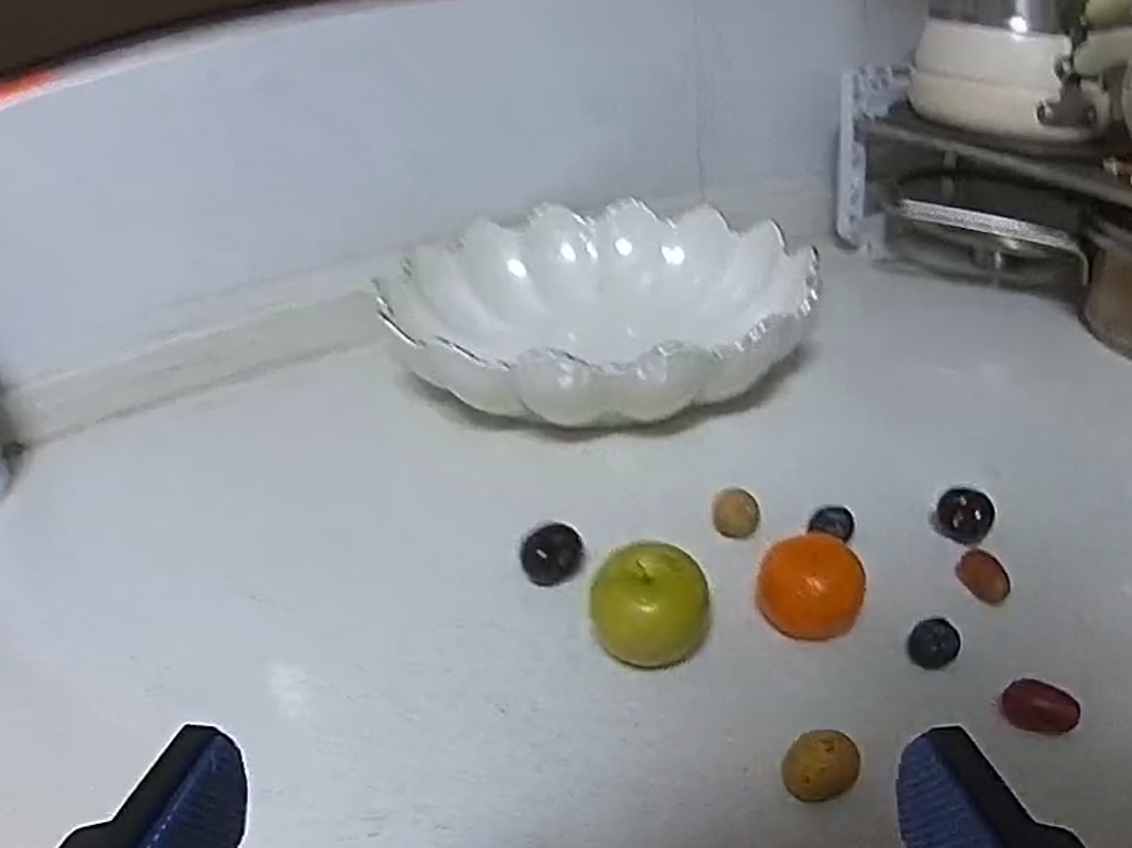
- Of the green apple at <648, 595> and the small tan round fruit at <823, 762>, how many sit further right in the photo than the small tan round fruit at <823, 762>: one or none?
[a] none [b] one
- [a] none
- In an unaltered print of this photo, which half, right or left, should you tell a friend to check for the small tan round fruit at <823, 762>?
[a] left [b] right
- [b] right
